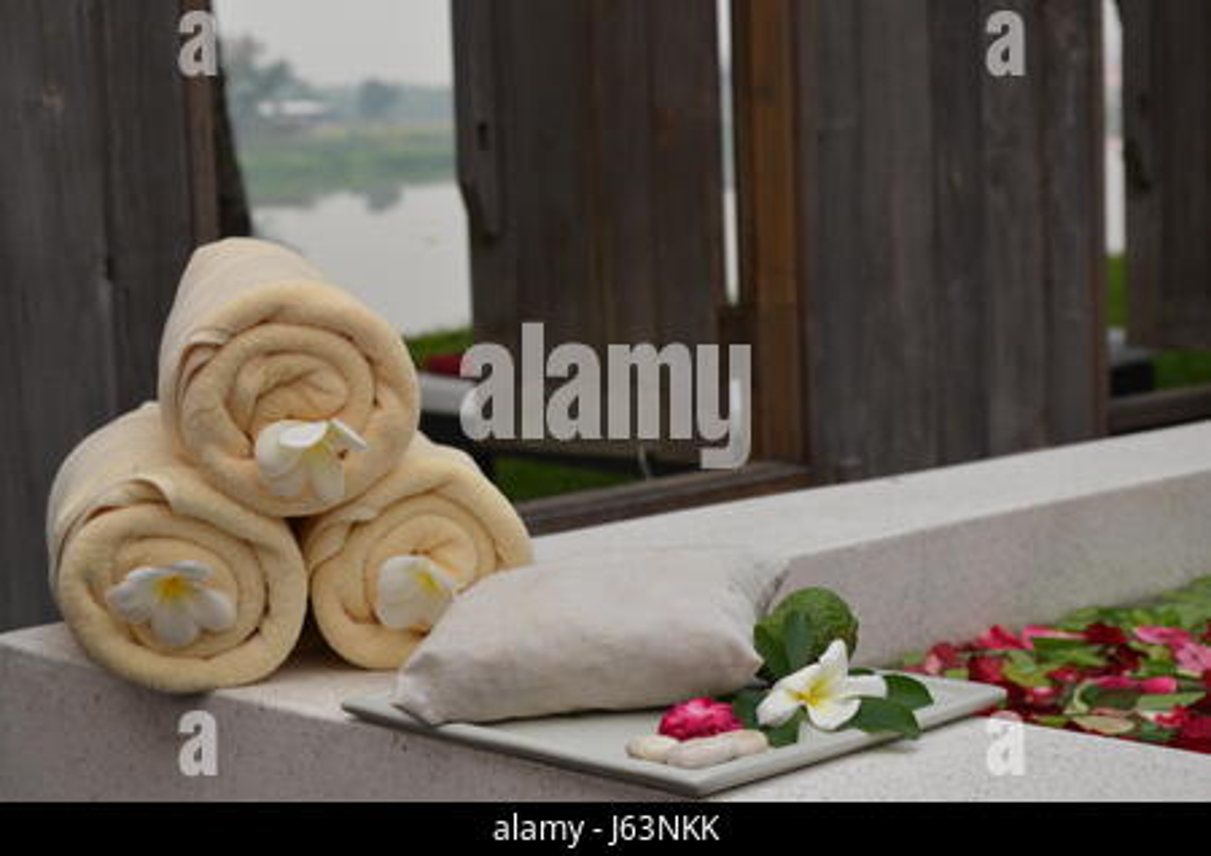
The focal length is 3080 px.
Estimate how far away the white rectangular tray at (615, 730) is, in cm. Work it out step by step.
Endpoints: (357, 718), (1002, 697)
Actual span: about 30.5 cm
Span in pixels = sqrt((1002 - 357)^2 + (718 - 697)^2) = 645 px
Distance = focal length * actual span / span in pixels = 3080 * 30.5 / 645 = 145.6 cm
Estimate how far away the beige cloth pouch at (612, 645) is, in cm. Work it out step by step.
Endpoints: (414, 650), (758, 620)
Actual span: about 16.6 cm
Span in pixels = sqrt((758 - 414)^2 + (650 - 620)^2) = 345 px
Distance = focal length * actual span / span in pixels = 3080 * 16.6 / 345 = 148.2 cm
